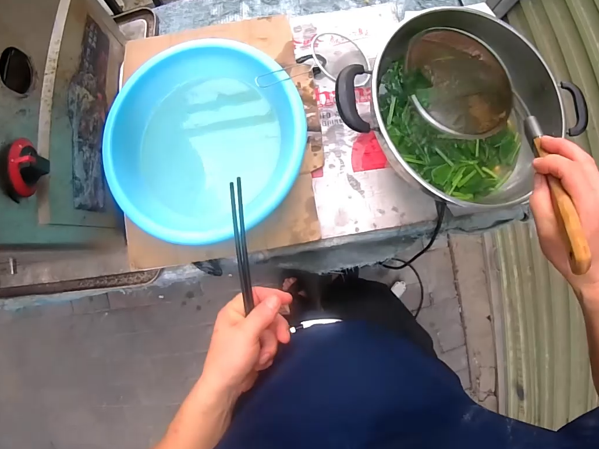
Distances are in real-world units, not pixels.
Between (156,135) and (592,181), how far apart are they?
2.226 feet

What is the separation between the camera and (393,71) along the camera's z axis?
0.557 m

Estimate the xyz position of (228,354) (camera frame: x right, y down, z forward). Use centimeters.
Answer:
(-8.2, 14.2, 37.1)

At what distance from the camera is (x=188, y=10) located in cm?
69.2

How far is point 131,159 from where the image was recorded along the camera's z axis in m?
0.592

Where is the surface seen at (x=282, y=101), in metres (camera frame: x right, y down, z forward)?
(-0.032, -0.202, 0.569)

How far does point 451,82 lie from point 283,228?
1.327 ft

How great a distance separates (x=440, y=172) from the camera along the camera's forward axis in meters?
0.551

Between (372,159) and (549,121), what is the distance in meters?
0.342

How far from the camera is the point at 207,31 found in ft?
2.187

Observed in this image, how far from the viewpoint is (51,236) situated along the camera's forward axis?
0.403m

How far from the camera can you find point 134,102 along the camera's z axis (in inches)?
21.77

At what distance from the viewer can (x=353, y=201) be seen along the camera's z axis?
672 mm

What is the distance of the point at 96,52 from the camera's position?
536mm

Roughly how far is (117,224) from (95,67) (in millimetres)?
293

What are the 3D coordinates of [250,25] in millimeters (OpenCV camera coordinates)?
(-116, -411, 660)

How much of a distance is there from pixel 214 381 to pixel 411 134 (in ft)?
1.532

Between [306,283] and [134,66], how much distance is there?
104.4 cm
